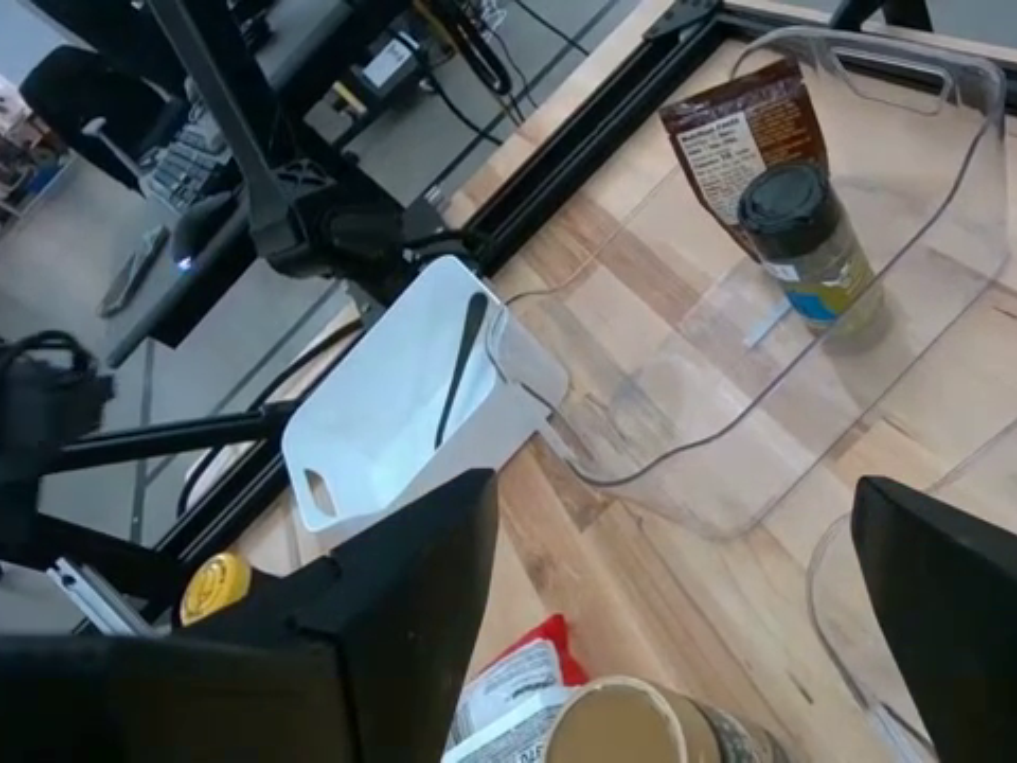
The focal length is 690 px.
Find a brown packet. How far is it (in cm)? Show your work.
Location: (744, 128)
Edges: (693, 188), (823, 136)
Size in the image = sqrt((823 - 693)^2 + (188 - 136)^2) = 140 px
True size ≈ 7.7 cm
Depth = focal length * true size / size in the image = 690 * 7.7 / 140 = 38.0 cm
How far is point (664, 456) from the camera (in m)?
0.405
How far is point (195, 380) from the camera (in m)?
2.699
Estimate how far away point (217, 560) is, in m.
0.439
